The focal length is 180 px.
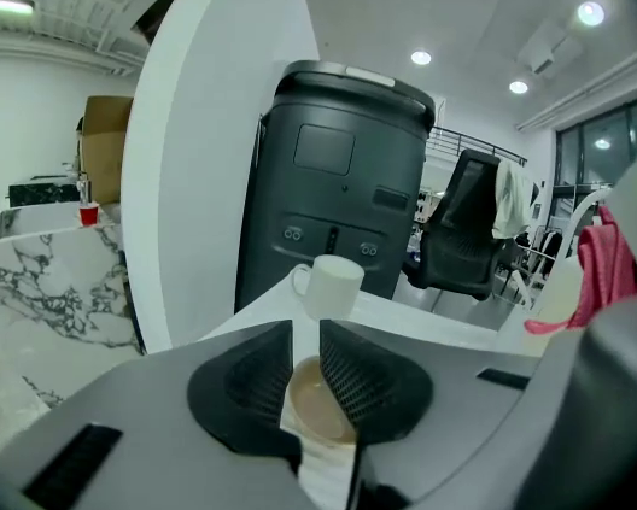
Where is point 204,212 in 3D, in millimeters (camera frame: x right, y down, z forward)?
(-251, -89, 349)

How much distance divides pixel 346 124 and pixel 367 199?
0.731ft

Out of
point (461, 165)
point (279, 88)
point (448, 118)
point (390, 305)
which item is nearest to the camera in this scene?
point (390, 305)

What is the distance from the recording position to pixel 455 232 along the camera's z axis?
0.731m

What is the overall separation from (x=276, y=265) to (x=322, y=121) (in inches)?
17.96

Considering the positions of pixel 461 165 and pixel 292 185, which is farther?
pixel 461 165

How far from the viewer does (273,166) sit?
1.591ft

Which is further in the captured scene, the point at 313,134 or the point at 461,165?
the point at 461,165

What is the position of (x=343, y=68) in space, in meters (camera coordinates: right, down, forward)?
(0.075, -0.476, 0.328)

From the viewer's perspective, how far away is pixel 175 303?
34.4 centimetres

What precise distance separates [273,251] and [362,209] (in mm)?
299

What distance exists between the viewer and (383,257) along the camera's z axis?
0.574 m

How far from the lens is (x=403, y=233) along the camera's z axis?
564 mm

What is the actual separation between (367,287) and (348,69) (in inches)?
25.55

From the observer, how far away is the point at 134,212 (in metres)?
0.279

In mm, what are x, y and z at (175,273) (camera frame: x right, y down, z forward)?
(-302, 46, 325)

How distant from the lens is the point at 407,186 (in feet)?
1.672

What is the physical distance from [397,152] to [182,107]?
541mm

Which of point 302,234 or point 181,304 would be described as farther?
point 302,234

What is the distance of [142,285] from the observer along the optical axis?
33.8 cm

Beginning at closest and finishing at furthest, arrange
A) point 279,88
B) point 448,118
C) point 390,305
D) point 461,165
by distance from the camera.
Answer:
point 390,305, point 279,88, point 461,165, point 448,118

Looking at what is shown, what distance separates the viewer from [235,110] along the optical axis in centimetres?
30.7

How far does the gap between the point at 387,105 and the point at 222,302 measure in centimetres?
76.8
